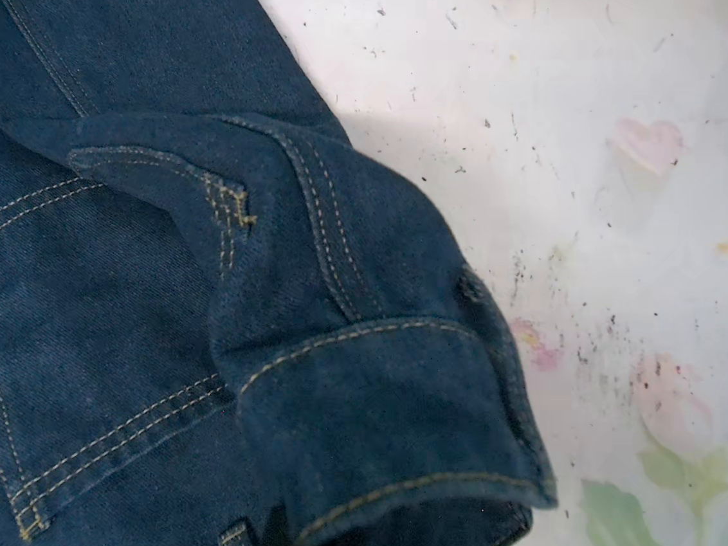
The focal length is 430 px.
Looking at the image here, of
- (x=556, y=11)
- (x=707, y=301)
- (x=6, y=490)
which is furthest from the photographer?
(x=556, y=11)

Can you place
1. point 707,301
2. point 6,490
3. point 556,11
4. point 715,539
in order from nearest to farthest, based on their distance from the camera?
point 6,490, point 715,539, point 707,301, point 556,11

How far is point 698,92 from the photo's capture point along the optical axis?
28.9 cm

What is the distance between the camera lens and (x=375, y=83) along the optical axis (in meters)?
0.26

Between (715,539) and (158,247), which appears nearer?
(158,247)

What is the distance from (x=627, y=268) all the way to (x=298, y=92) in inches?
7.51

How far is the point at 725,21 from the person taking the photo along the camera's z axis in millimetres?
307

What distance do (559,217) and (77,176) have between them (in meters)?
0.25

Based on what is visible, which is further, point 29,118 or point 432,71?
point 432,71

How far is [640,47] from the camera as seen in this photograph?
0.958ft

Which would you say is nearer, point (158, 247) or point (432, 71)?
point (158, 247)

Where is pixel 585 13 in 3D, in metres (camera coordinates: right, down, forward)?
(0.130, -0.148, 0.293)

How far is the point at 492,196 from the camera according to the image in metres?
0.25

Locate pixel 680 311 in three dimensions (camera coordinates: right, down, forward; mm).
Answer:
(153, 18, 249)

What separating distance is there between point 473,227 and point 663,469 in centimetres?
13.2

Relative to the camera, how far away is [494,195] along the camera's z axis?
0.818 ft

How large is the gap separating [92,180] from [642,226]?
11.17 inches

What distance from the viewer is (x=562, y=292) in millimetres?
241

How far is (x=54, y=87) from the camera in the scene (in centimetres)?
19.9

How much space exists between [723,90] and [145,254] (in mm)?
334

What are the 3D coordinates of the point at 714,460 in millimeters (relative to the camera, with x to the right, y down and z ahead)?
(155, 80, 231)

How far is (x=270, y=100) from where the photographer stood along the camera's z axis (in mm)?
228

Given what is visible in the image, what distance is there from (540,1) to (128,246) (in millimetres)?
280
